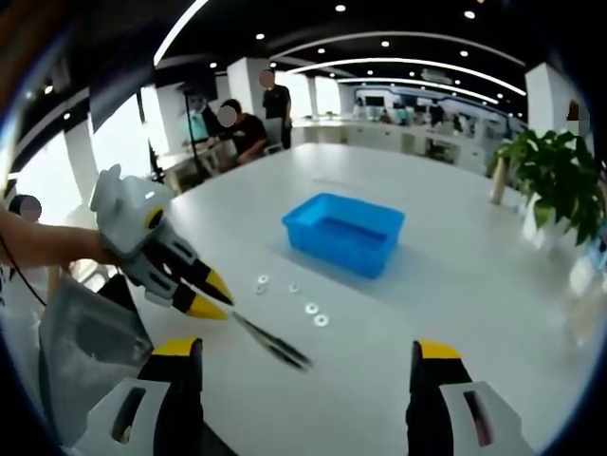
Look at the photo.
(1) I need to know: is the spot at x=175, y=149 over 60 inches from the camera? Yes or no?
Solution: yes
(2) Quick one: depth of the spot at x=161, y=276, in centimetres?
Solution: 17 centimetres
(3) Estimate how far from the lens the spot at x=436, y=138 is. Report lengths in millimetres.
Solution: 1933 millimetres
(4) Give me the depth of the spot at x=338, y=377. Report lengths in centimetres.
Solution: 17 centimetres
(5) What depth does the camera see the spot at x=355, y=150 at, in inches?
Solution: 36 inches
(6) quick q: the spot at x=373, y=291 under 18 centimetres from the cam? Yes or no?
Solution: no
